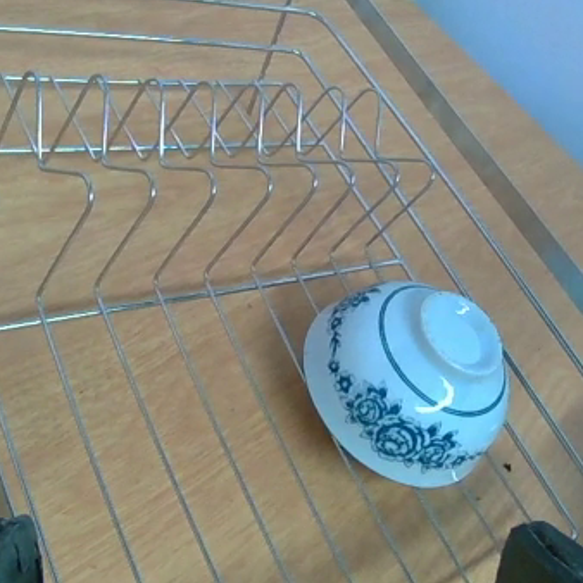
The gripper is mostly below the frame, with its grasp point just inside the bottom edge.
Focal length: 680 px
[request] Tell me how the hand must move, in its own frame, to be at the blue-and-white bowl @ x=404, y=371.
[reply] 6.2 centimeters right / 9.0 centimeters down / 20.6 centimeters forward
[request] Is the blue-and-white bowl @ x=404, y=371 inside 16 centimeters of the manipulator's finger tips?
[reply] no
